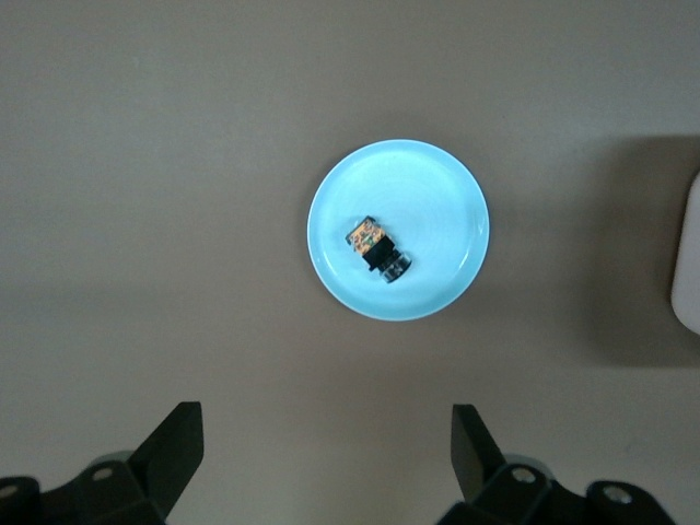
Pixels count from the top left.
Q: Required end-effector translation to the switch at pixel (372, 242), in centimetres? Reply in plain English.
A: Go 2.9 centimetres to the right, 6.4 centimetres up and 26.5 centimetres forward.
